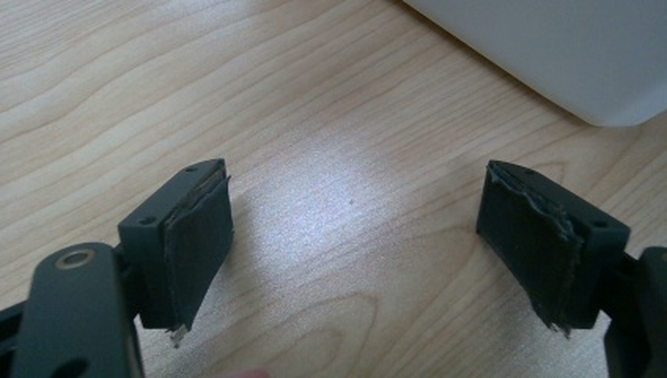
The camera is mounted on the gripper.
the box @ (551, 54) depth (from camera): 107 millimetres
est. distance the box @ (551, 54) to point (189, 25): 132 millimetres
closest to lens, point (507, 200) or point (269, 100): Point (507, 200)
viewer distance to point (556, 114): 122 millimetres
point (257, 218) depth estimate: 109 millimetres
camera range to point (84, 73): 128 millimetres
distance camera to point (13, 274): 103 millimetres
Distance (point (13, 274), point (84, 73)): 74 millimetres
